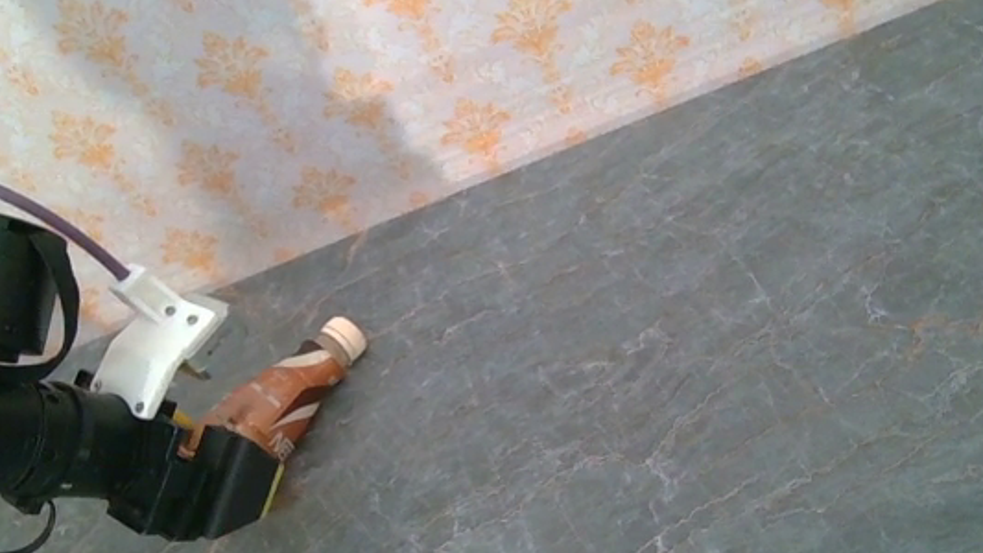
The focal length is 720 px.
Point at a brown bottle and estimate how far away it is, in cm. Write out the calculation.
Position in the image: (272, 410)
Opposite edges: (261, 375), (309, 423)
Size in pixels = sqrt((309 - 261)^2 + (423 - 375)^2) = 68 px
True size: about 4.5 cm
Distance from the camera = focal length * true size / size in pixels = 720 * 4.5 / 68 = 47.6 cm
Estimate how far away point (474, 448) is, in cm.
43.6
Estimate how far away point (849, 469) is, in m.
0.338
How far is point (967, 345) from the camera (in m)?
0.350
